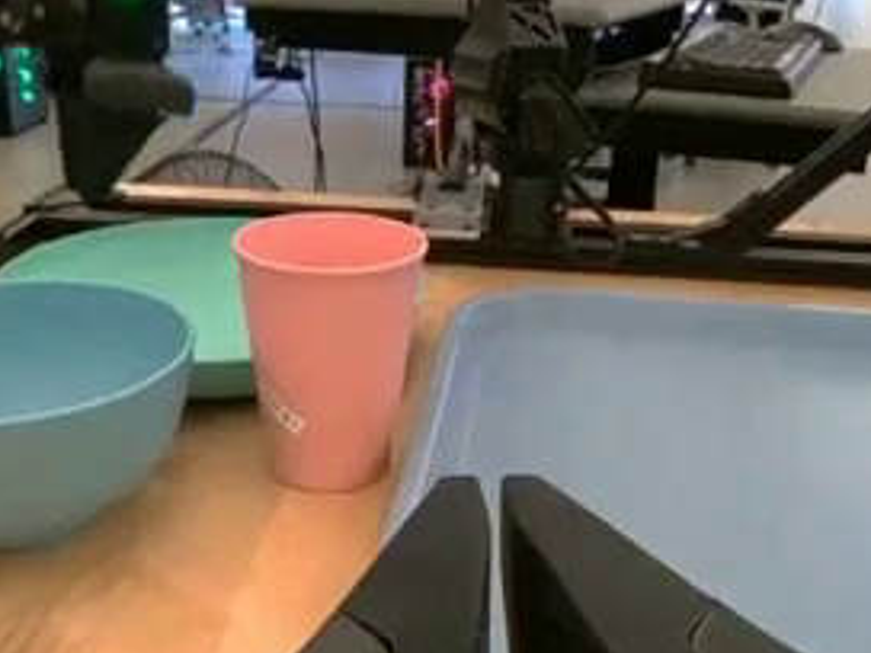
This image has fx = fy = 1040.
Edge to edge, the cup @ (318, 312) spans 0.07m.
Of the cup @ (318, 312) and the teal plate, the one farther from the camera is the teal plate.
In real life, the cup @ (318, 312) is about 0.13m long.
